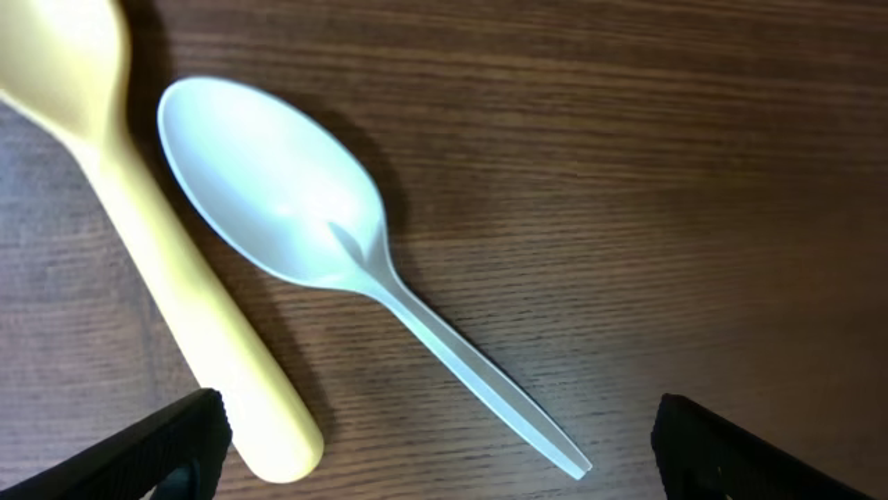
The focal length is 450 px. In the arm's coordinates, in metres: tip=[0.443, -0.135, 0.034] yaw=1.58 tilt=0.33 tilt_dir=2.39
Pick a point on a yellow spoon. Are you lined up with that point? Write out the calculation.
Yellow spoon: pixel (63, 35)
Spot straight below the gripper: (407, 337)
Gap right in the picture ≈ -0.078 m
Gap up in the picture ≈ 0.081 m
Picture right, in the arm's axes = (cos(yaw), sin(yaw)) = (cos(1.58), sin(1.58)) = (-0.009, 1.000)
Picture up, in the arm's axes = (-sin(yaw), cos(yaw)) = (-1.000, -0.009)
Move = gap right · picture right + gap up · picture up = -0.078 · (-0.009, 1.000) + 0.081 · (-1.000, -0.009) = (-0.080, -0.079) m
Goal = tip + move = (0.443, -0.135) + (-0.080, -0.079) = (0.363, -0.214) m
Distance to move = √((-0.080)² + (-0.079)²) = 0.112 m
Lined up (within 0.02 m)? 0.112 ≥ 0.02, so no
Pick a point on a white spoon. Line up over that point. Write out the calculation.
White spoon: pixel (279, 186)
Spot straight below the gripper: (407, 337)
Gap right in the picture ≈ -0.033 m
Gap up in the picture ≈ 0.046 m
Picture right, in the arm's axes = (cos(yaw), sin(yaw)) = (cos(1.58), sin(1.58)) = (-0.009, 1.000)
Picture up, in the arm's axes = (-sin(yaw), cos(yaw)) = (-1.000, -0.009)
Move = gap right · picture right + gap up · picture up = -0.033 · (-0.009, 1.000) + 0.046 · (-1.000, -0.009) = (-0.046, -0.033) m
Goal = tip + move = (0.443, -0.135) + (-0.046, -0.033) = (0.397, -0.168) m
Distance to move = √((-0.046)² + (-0.033)²) = 0.057 m
Lined up to begin with (within 0.02 m)? 0.057 ≥ 0.02, so no
